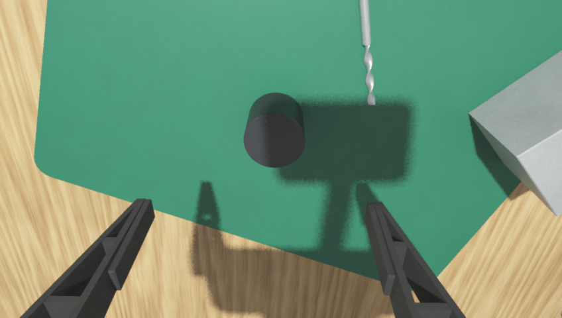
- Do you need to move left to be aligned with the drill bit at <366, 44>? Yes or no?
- No
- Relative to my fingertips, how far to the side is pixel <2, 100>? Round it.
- Left 14 centimeters
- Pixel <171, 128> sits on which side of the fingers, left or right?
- Left
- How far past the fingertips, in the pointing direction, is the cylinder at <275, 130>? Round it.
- 4 centimeters
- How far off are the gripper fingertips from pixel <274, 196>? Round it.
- 8 centimeters
